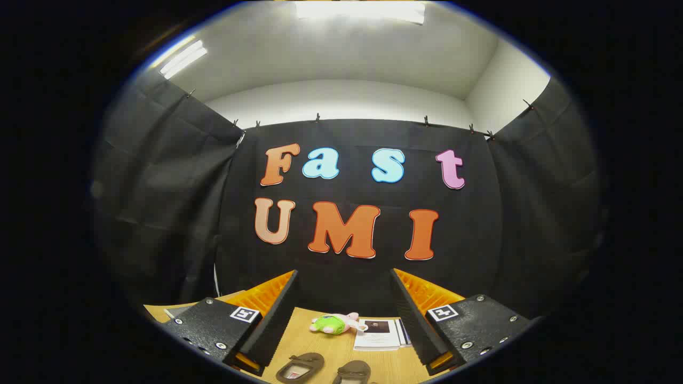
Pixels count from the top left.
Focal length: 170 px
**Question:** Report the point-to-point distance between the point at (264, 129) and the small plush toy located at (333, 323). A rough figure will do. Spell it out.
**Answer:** One hundred sixty centimetres.

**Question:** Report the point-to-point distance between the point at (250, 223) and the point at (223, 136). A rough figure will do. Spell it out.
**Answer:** Eighty-nine centimetres.

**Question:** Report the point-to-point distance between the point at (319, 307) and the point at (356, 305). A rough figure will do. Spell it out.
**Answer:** Twenty centimetres.

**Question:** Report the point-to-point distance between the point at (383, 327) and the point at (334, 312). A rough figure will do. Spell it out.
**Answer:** Thirty-one centimetres.

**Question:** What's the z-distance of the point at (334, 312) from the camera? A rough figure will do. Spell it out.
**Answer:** Seventy-four centimetres.

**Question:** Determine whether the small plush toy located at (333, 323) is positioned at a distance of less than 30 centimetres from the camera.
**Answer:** No.

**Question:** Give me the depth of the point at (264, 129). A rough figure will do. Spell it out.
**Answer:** One hundred twenty-nine centimetres.

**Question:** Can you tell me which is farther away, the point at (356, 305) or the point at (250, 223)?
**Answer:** The point at (250, 223).

